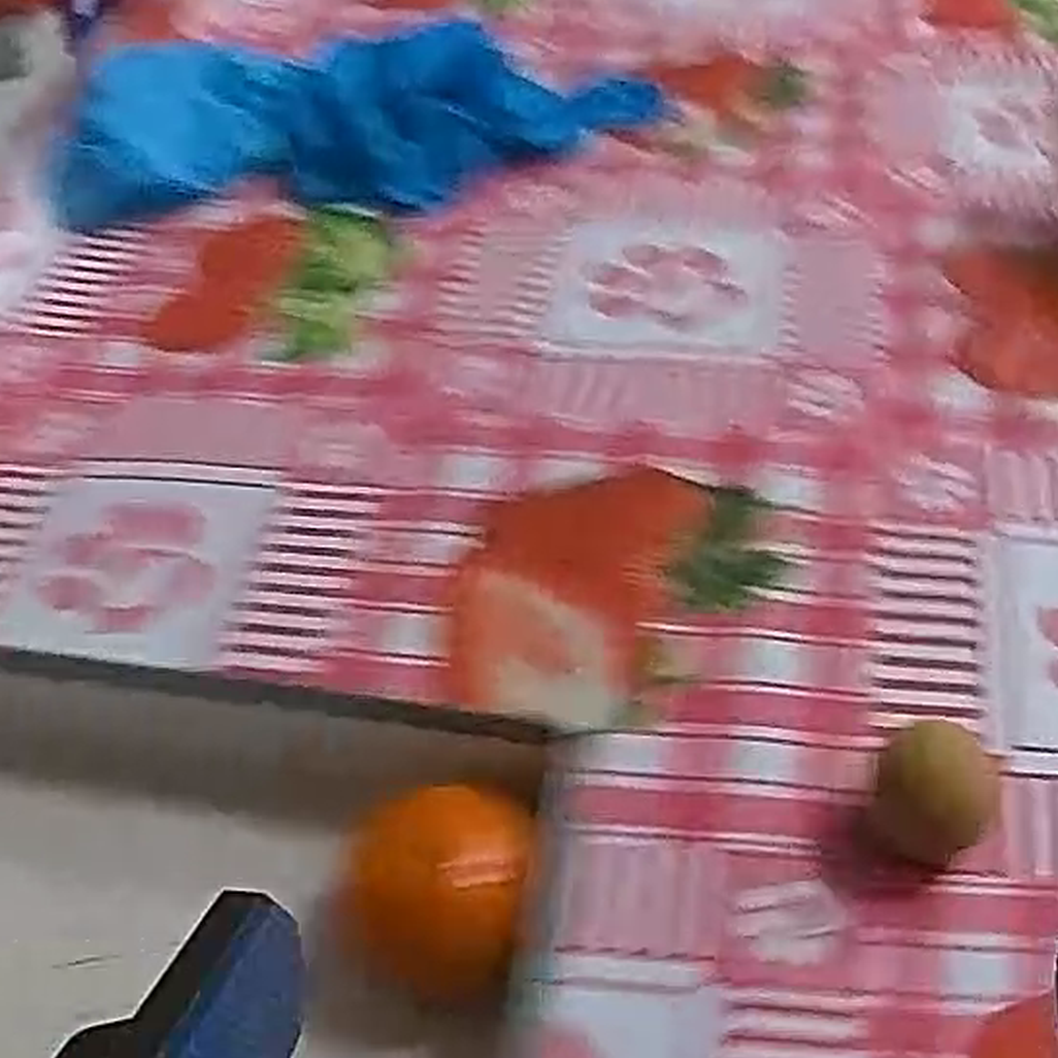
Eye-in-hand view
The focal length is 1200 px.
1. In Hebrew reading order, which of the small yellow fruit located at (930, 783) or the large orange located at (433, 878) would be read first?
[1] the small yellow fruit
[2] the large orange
1
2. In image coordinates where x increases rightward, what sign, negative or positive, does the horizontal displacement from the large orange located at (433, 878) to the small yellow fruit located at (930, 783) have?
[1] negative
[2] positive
2
